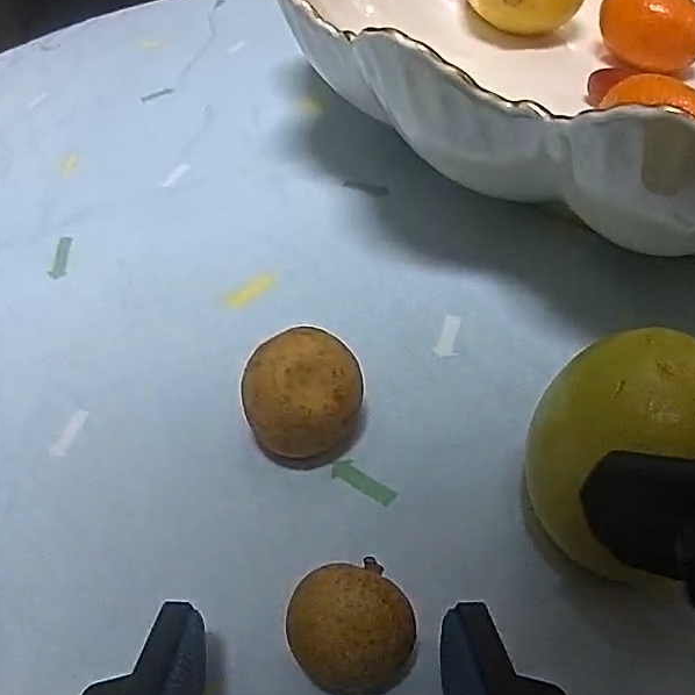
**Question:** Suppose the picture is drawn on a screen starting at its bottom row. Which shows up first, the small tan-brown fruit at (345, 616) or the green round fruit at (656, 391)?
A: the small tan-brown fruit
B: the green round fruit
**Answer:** A

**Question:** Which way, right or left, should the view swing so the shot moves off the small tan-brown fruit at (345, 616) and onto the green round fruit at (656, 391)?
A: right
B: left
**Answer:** A

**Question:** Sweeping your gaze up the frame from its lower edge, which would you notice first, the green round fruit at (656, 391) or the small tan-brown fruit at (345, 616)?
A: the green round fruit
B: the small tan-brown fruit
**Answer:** B

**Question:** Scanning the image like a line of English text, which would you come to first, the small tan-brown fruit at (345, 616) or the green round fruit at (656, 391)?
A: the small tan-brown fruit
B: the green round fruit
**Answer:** A

